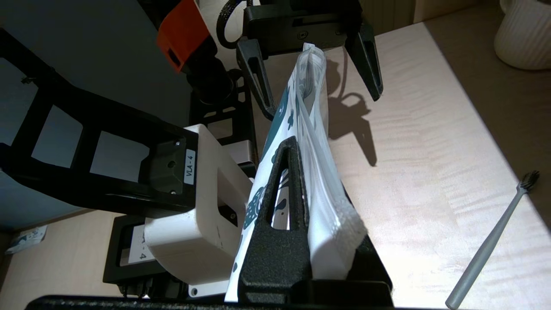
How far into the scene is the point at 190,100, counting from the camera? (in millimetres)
Depth: 680 millimetres.
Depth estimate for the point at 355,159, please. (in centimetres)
Looks like 38.5 centimetres.
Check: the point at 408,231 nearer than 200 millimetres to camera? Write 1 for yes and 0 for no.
0
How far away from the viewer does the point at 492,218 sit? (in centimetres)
Looks like 30.1 centimetres.
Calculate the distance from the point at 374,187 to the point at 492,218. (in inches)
Around 5.0 inches.
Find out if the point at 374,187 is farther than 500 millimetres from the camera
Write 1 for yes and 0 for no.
0
